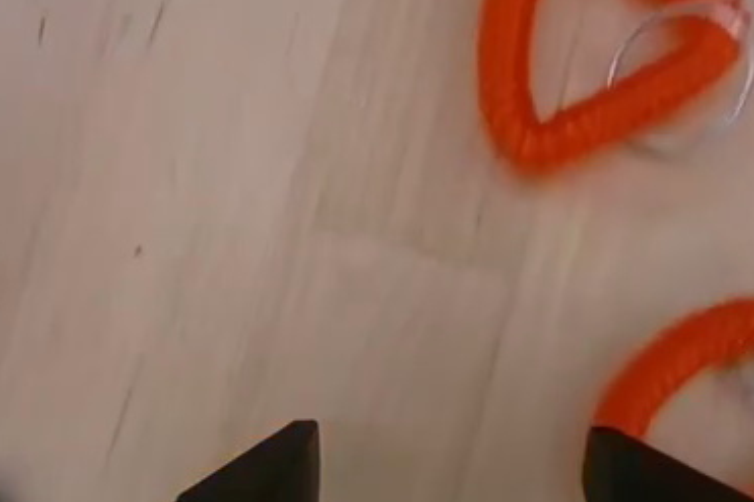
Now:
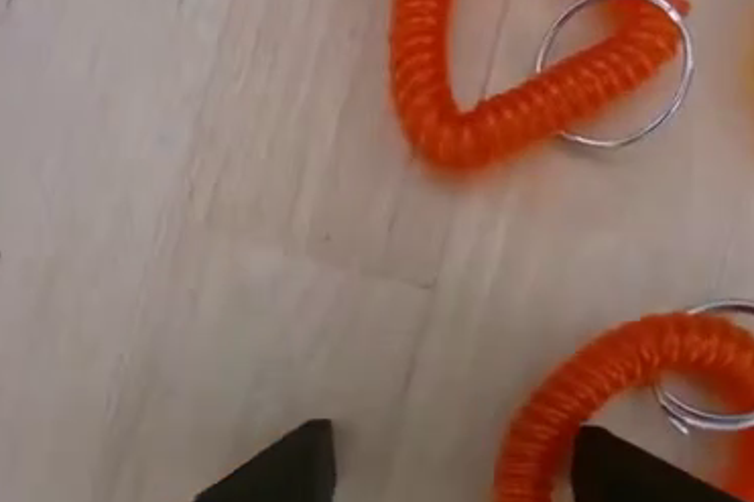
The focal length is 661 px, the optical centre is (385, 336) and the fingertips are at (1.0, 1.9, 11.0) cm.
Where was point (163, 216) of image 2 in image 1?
[278, 220]
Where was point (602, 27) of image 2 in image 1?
[670, 41]
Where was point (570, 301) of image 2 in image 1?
[644, 289]
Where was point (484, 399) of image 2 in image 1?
[566, 378]
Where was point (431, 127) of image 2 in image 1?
[515, 133]
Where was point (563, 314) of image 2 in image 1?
[638, 300]
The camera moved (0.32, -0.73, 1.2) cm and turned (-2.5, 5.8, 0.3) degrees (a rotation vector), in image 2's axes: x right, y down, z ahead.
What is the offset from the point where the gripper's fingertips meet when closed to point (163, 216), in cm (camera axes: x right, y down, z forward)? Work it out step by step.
In image 1: (278, 220)
Lens distortion: small
With the camera's turn undone = (278, 220) rotated by (2.5, -5.8, -0.3) degrees = (206, 188)
Shift in x = 206 - 163 = 43 px
Pixels from centre = 206 - 385 = -179 px
Depth = (focal length · move right - pixels from centre · move ahead) / shift = (661 · 0.32 - (-179) · 1.2) / 43 = (211.52 - (-214.8)) / 43 = 426.32 / 43 = 9.9 cm
Right of the camera = (x - centre x) · depth / focal length = (163 - 385) · 9.9 / 661 = -3.3 cm
Down from the camera = (y - centre y) · depth / focal length = (216 - 336) · 9.9 / 661 = -1.8 cm
From the fingertips = (right, down, depth) - fingertips = (-3.3, -1.8, 9.9) - (1.0, 1.9, 11.0) = (-4.3, -3.7, -1.1) cm
If I closed now, would that point be between the fingertips? no
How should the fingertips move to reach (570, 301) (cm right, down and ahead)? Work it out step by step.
In image 1: (644, 289)
Lens distortion: small
With the camera's turn undone = (644, 289) rotated by (2.5, -5.8, -0.3) degrees = (570, 261)
Shift in y = 261 - 301 = -40 px
Pixels from centre = 261 - 336 = -75 px
Depth = (focal length · move down - pixels from centre · move ahead) / shift = (661 · (-0.73) - (-75) · 1.2) / (-40) = (-482.53 - (-90)) / (-40) = -392.53 / (-40) = 9.8 cm
Right of the camera = (x - centre x) · depth / focal length = (570 - 385) · 9.8 / 661 = 2.7 cm
Down from the camera = (y - centre y) · depth / focal length = (301 - 336) · 9.8 / 661 = -0.5 cm
From the fingertips = (right, down, depth) - fingertips = (2.7, -0.5, 9.8) - (1.0, 1.9, 11.0) = (1.7, -2.4, -1.2) cm
If I closed now, would that point be between the fingertips? no
